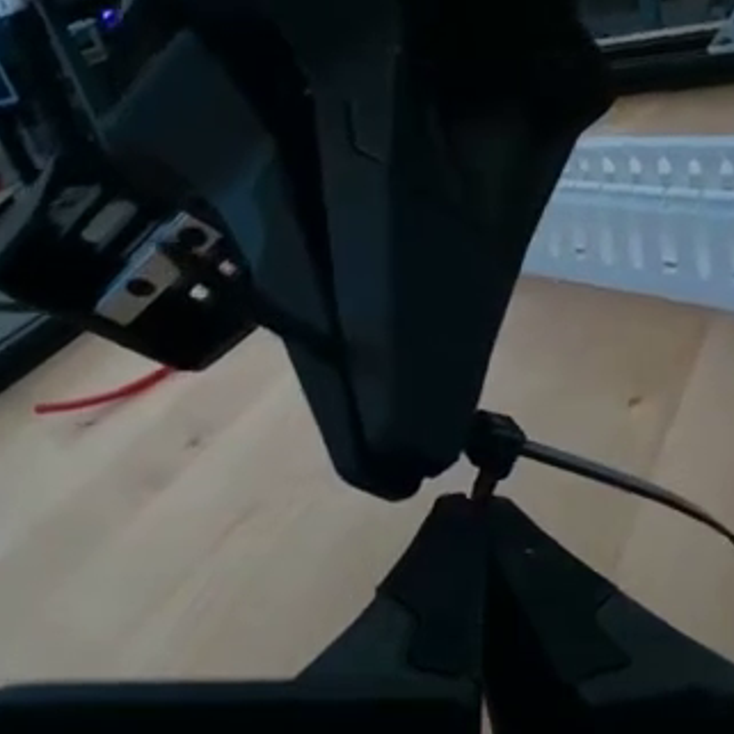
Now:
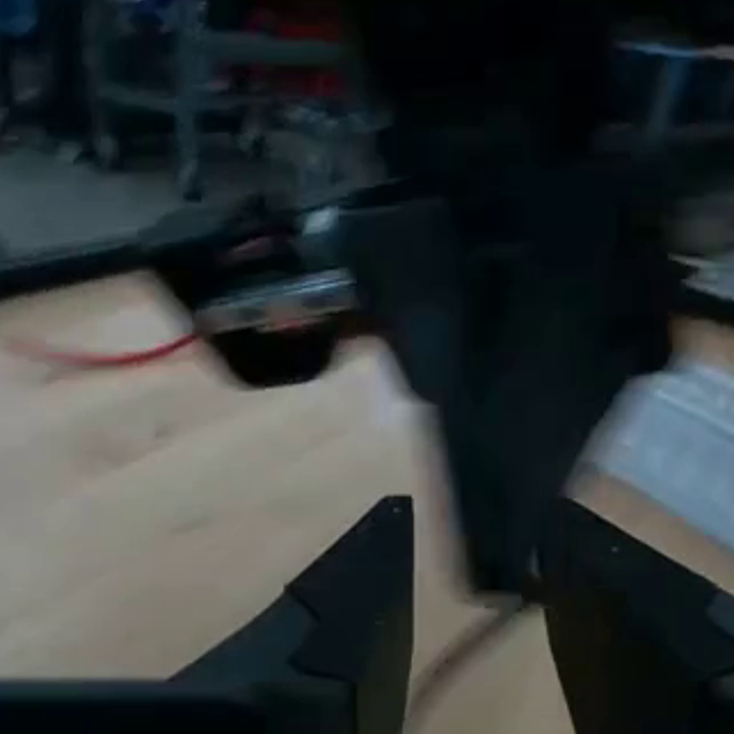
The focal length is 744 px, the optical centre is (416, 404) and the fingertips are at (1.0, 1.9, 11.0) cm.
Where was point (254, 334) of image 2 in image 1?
[171, 313]
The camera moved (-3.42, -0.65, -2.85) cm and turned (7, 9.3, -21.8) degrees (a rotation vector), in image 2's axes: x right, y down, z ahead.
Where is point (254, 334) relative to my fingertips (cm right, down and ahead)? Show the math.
Match in image 1: (171, 313)
Lens distortion: small
Without the rotation = (171, 313) rotated by (-7, -9.3, 21.8) degrees = (74, 287)
Disparity in x = 74 - 254 = -180 px
Pixels from centre = 74 - 416 = -342 px
Depth = (focal length * move right - pixels from centre * move ahead) / disparity = (744 * (-3.42) - (-342) * (-2.85)) / (-180) = (-2544.48 - 974.7) / (-180) = -3519.18 / (-180) = 19.6 cm
Right of the camera = (x - centre x) * depth / focal length = (254 - 416) * 19.6 / 744 = -4.3 cm
Down from the camera = (y - centre y) * depth / focal length = (334 - 404) * 19.6 / 744 = -1.8 cm
From the fingertips = (right, down, depth) - fingertips = (-4.3, -1.8, 19.6) - (1.0, 1.9, 11.0) = (-5.3, -3.7, 8.6) cm
Is that point where the fingertips would close? no
